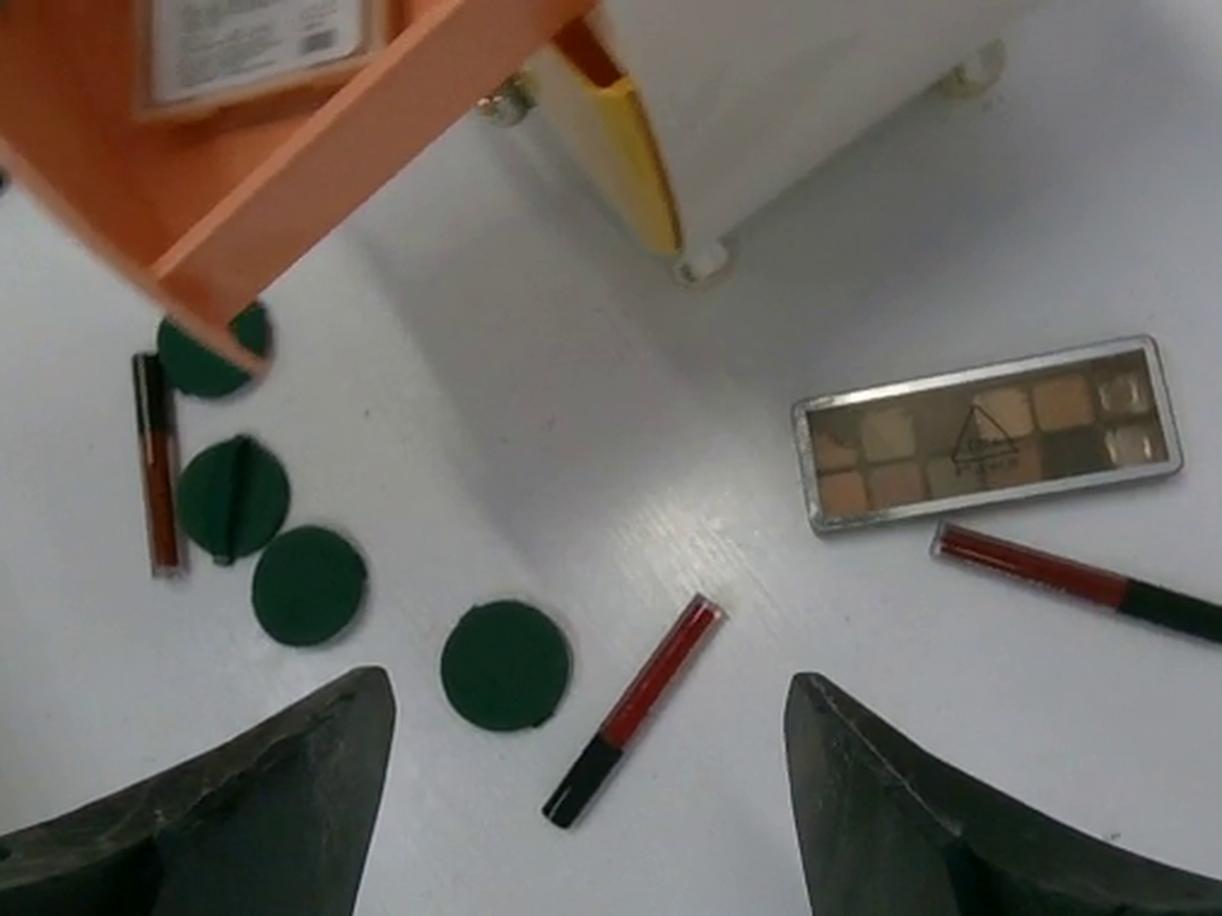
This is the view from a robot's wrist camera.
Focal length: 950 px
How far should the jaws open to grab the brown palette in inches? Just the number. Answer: 2.1
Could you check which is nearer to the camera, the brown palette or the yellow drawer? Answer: yellow drawer
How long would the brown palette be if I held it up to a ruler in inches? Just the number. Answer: 5.2
